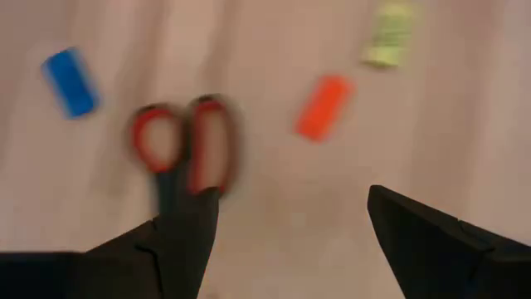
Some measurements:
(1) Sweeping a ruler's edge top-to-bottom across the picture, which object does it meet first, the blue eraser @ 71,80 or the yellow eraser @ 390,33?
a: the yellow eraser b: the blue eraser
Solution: a
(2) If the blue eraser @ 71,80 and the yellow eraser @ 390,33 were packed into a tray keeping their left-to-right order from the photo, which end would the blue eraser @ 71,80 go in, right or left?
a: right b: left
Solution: b
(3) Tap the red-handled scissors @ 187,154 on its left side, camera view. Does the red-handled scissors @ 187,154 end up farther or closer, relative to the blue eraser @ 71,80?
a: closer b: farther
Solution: b
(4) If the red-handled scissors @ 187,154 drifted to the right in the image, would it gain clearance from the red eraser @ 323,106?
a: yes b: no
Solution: b
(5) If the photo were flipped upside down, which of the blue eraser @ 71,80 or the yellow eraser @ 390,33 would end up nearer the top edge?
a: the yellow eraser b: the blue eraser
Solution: b
